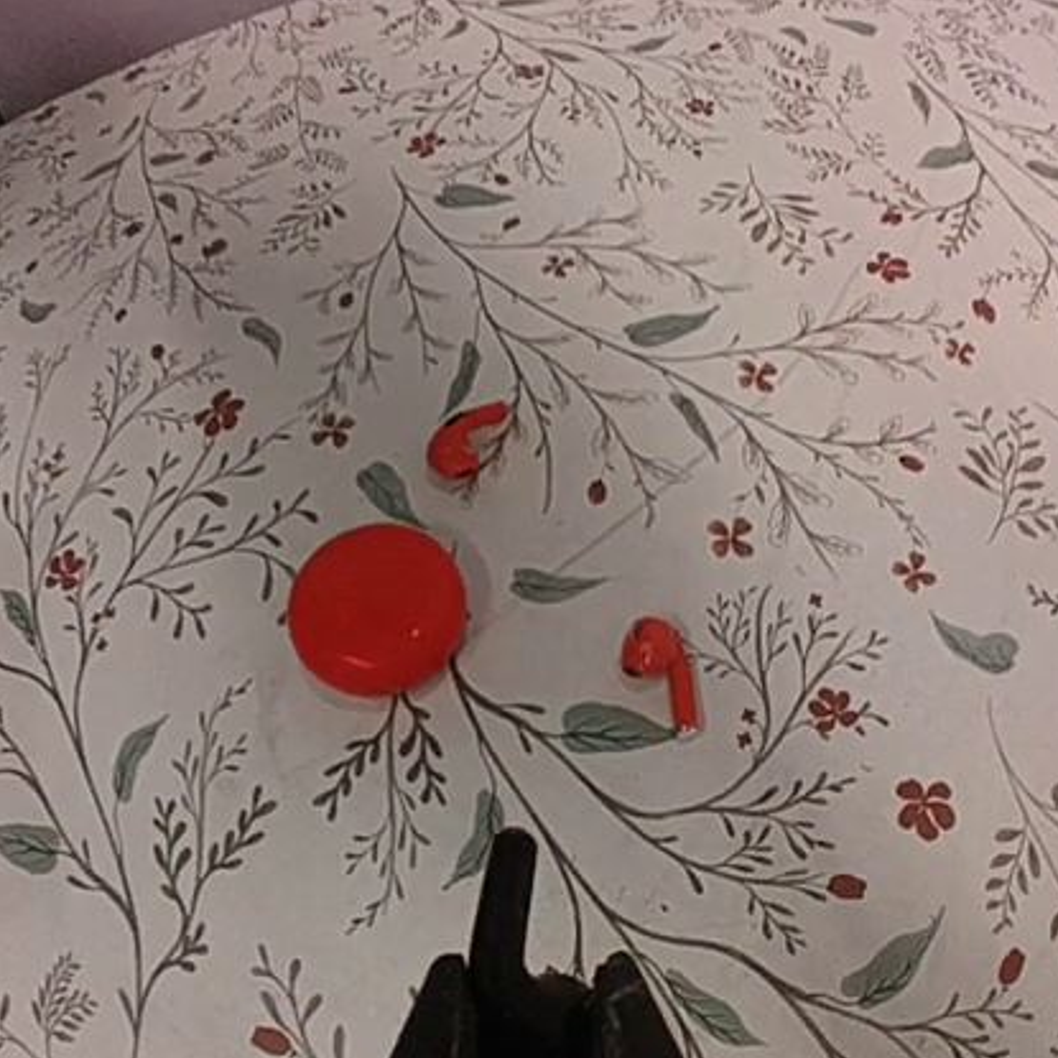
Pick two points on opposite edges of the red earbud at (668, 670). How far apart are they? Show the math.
Actual size ≈ 2.6 cm
Opposite edges: (632, 629), (697, 704)
Apparent size = √((697 − 632)² + (704 − 629)²) = 99 px
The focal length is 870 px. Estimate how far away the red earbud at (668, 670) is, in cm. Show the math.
Depth = focal length × actual size ÷ apparent size = 870 × 2.6 ÷ 99 = 22.8 cm
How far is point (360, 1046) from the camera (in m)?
0.185
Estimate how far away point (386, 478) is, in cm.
26.9
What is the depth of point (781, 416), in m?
0.264
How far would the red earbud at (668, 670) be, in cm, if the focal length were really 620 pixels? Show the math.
Depth = focal length × actual size ÷ apparent size = 620 × 2.6 ÷ 99 = 16.3 cm
